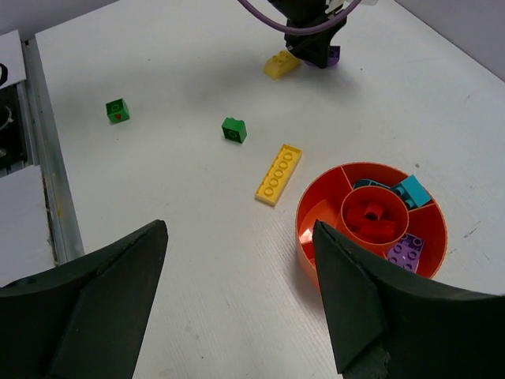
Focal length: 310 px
> If the gripper moves right, does it get farther from the orange-red divided bowl at (321, 203)?
nope
> to avoid bumping into the yellow brick at (269, 193), should the gripper go left or right?
left
